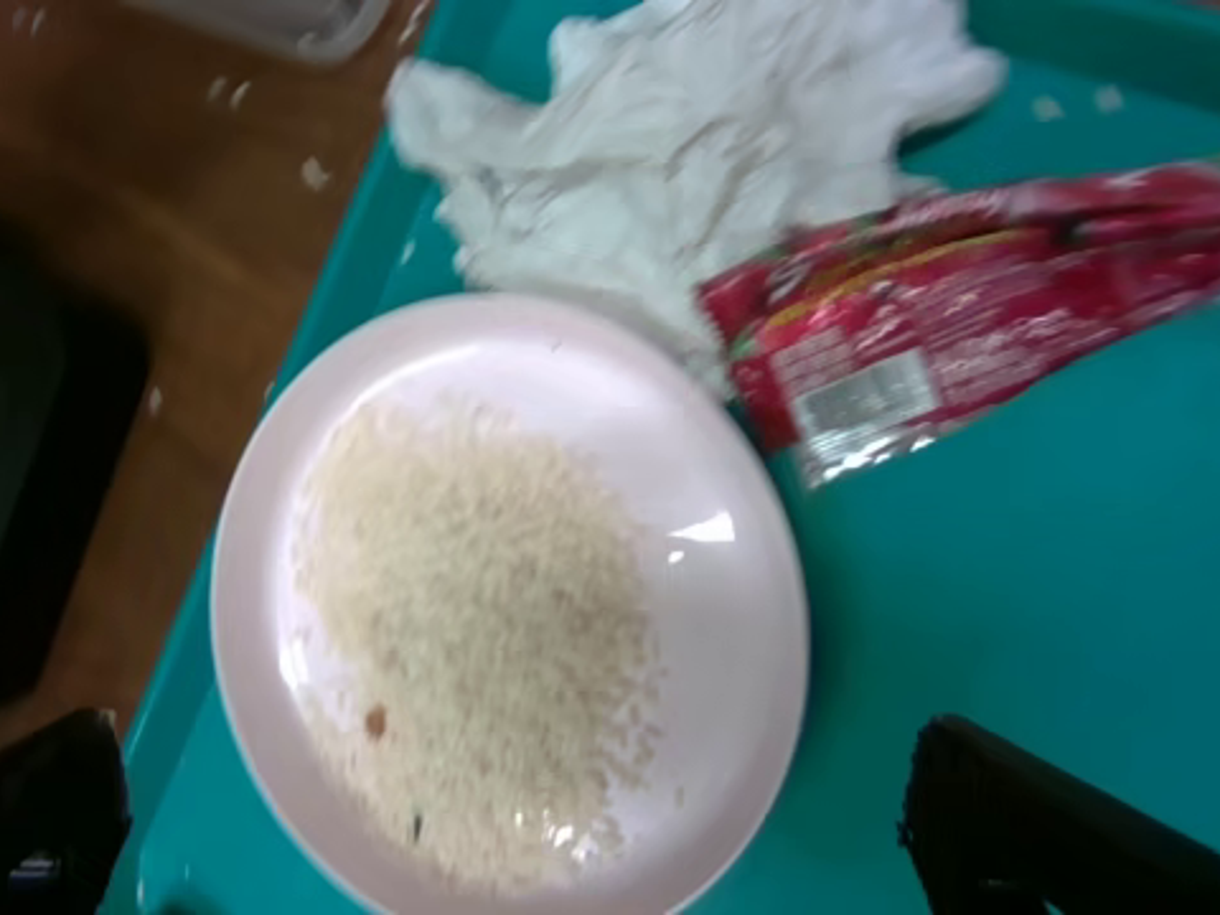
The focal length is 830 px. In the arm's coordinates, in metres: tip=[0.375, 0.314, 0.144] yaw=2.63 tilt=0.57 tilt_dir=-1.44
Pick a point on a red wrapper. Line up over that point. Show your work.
Red wrapper: at (918, 306)
Going straight down, the gripper lands at: (701, 592)
Error right in the picture: about 0.053 m
Error up in the picture: about 0.072 m
Picture right, in the arm's axes = (cos(yaw), sin(yaw)) = (cos(2.63), sin(2.63)) = (-0.872, 0.490)
Picture up, in the arm's axes = (-sin(yaw), cos(yaw)) = (-0.490, -0.872)
Move = error right * picture right + error up * picture up = 0.053 * (-0.872, 0.490) + 0.072 * (-0.490, -0.872) = (-0.081, -0.037) m
Target = tip + move = (0.375, 0.314) + (-0.081, -0.037) = (0.294, 0.277) m
Distance to move = sqrt((-0.081)^2 + (-0.037)^2) = 0.089 m
Already lined up (within 0.02 m)? 0.089 >= 0.02, so no
